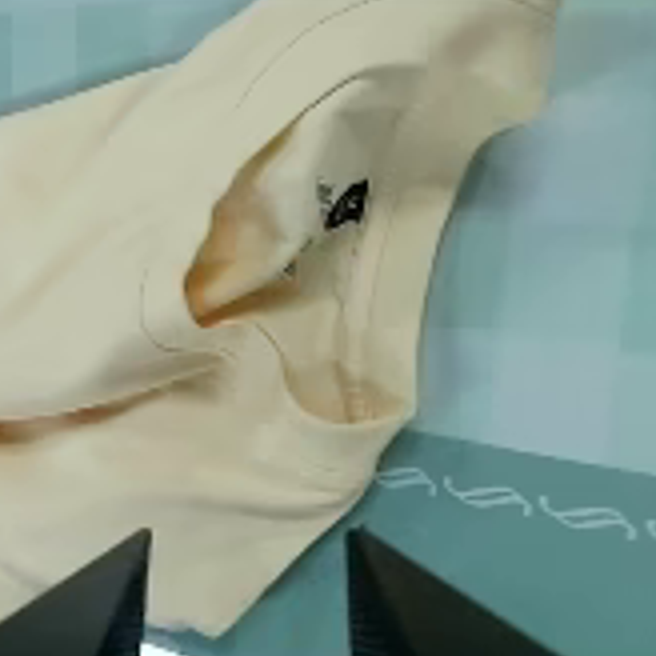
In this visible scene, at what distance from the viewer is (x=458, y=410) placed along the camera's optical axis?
0.33 m

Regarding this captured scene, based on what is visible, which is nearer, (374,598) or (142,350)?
(374,598)

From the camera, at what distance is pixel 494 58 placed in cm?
29.9

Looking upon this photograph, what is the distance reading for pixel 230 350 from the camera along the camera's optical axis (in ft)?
1.12

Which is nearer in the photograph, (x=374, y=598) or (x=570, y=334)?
(x=374, y=598)

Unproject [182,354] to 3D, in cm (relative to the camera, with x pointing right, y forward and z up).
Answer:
(-5.4, 33.5, -1.0)

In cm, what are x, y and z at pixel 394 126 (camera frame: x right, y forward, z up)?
(2.1, 30.8, 6.6)

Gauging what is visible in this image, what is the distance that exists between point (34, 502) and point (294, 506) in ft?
0.41

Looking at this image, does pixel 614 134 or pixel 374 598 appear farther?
pixel 614 134

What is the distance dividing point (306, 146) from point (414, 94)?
0.125 ft

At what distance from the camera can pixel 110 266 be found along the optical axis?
33.9 centimetres

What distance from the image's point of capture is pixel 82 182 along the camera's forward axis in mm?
372

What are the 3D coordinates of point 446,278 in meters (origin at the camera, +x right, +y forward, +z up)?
(0.041, 0.332, 0.018)

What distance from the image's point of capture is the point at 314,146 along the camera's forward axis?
289 mm

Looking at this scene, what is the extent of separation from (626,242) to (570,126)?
0.04 m

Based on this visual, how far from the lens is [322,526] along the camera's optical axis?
1.175 feet

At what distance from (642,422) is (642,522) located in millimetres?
33

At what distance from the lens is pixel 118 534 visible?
15.13 inches

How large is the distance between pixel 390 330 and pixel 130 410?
0.380ft

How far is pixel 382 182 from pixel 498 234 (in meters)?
0.04

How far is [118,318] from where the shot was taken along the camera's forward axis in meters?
0.33
